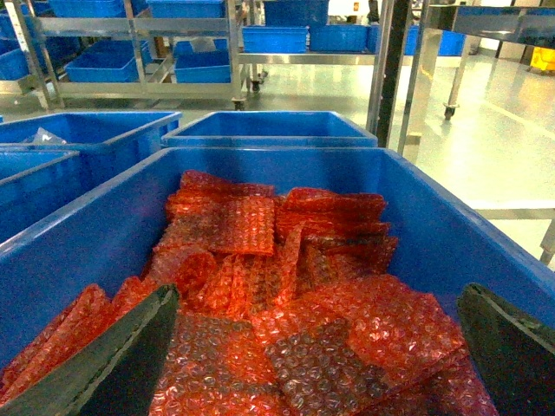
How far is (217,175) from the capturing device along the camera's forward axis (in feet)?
1.770

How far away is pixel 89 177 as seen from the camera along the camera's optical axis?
0.556 m

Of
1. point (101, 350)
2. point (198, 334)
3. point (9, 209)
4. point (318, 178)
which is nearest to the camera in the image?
point (101, 350)

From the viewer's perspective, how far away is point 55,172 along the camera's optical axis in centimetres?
46.8

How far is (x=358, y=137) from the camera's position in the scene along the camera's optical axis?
1.924 ft

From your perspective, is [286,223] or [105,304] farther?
[286,223]

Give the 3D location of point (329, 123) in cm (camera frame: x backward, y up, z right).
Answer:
(-95.0, 25.1, 12.3)

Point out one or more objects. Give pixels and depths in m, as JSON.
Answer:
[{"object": "red bubble-wrap bags", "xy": [259, 285], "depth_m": 0.339}]

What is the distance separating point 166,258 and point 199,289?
0.186 feet

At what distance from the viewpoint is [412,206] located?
0.392 m

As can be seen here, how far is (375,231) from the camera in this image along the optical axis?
0.451 metres

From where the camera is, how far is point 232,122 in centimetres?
97.0

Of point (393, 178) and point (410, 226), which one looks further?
point (393, 178)

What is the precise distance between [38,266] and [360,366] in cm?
23.7

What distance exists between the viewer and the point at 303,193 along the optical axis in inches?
17.77

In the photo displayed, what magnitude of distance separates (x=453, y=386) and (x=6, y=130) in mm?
965

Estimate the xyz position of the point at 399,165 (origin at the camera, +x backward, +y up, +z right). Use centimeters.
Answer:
(-44.8, 6.4, 14.9)
